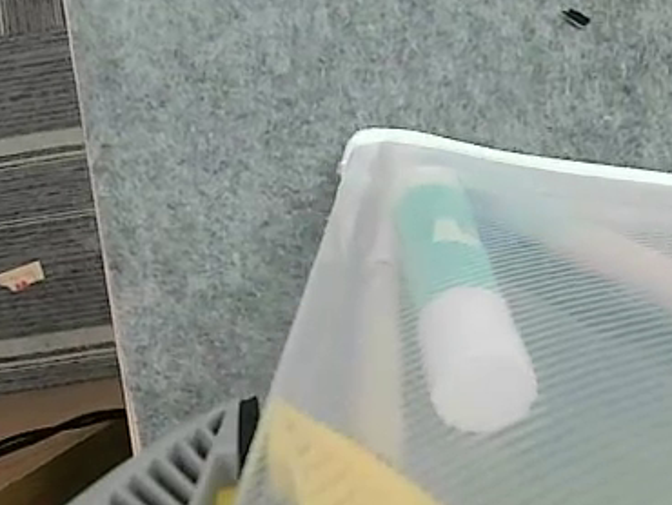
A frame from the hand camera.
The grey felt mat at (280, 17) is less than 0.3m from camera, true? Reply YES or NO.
YES
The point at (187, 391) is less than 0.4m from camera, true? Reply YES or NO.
YES
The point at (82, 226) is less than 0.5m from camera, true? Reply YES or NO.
NO
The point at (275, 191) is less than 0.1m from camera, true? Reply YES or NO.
NO
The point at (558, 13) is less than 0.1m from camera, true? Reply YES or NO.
NO
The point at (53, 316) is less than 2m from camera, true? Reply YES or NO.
YES
